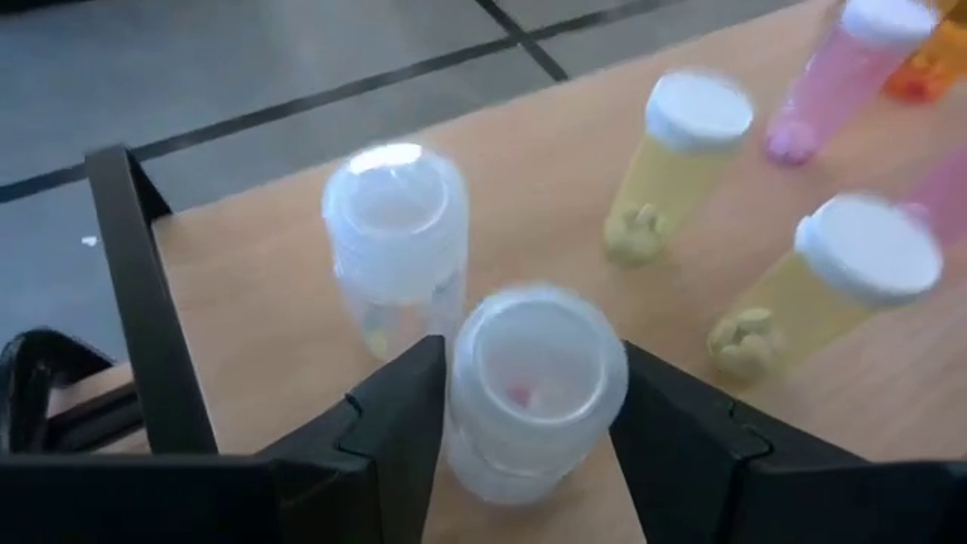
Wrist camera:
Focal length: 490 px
Suppose a robot must pull the pink bottle located at (881, 29), not push it, so it lines up with the image centre. Which side of the pink bottle located at (881, 29) should the gripper hold, left or right?
Left
Were both items moved onto the same ray from the camera without changing their distances, which would be the occluded one, the white cap located at (868, 248) or the orange bottle located at (931, 70)?
The orange bottle
If an ultrasonic sensor beside the lens pinged both, which echo would return first: the white cap located at (868, 248) or the orange bottle located at (931, 70)?
The white cap
In the unaltered camera image, is the white cap located at (868, 248) to the right or left of the gripper?
Right
